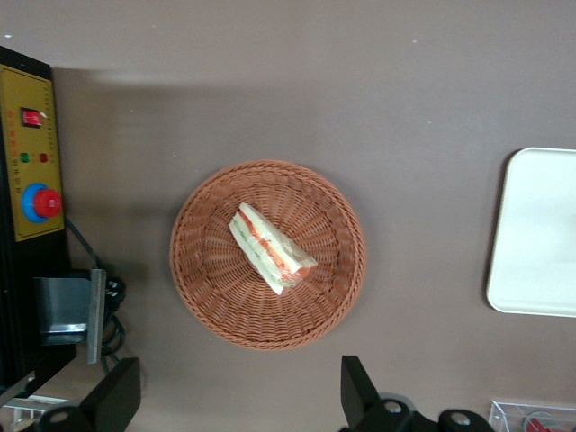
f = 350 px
Where in the image do you see the basket, and how far from the camera (in inches)?
Answer: x=208, y=297, 22.2 inches
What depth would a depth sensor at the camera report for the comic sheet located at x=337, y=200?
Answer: not visible
